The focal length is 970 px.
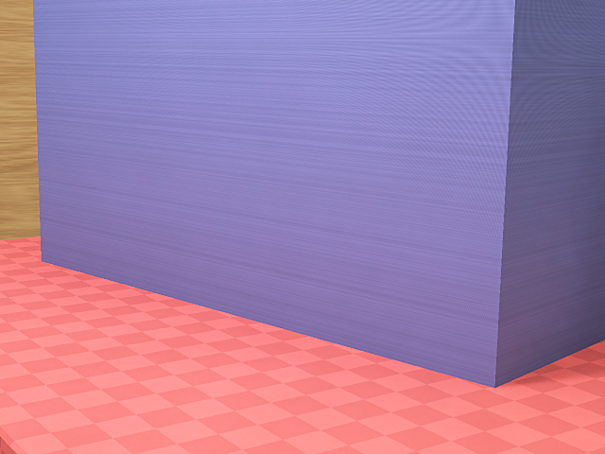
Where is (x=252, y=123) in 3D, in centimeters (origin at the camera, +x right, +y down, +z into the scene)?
(-2.9, -6.0, 56.3)

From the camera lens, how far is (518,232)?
0.467 m

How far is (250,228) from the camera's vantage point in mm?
575

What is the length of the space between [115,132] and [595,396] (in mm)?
359

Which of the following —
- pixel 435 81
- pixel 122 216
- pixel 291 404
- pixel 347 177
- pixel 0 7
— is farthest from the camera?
pixel 0 7

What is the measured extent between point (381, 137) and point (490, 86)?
0.228 feet

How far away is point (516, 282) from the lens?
0.472m

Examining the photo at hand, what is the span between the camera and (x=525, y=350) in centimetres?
48.7

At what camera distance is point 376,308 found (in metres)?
0.515

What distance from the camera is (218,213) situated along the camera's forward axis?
0.593 meters

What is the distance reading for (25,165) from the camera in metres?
3.089

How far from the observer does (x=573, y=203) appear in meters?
0.505

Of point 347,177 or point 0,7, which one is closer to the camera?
point 347,177

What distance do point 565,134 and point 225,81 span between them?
202 millimetres

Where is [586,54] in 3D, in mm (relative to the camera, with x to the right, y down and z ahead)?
(145, -88, 494)

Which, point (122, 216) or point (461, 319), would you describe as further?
point (122, 216)

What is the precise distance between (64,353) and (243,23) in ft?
0.692

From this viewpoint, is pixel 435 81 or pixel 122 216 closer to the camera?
pixel 435 81

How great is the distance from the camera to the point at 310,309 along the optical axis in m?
0.549

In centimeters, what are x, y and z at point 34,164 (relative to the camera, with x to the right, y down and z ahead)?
(-85.7, -20.1, 309.9)

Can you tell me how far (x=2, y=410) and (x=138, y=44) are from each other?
281mm

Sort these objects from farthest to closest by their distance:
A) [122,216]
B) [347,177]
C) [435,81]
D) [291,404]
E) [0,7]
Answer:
[0,7] > [122,216] > [347,177] > [435,81] > [291,404]

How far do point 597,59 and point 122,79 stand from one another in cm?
30.7
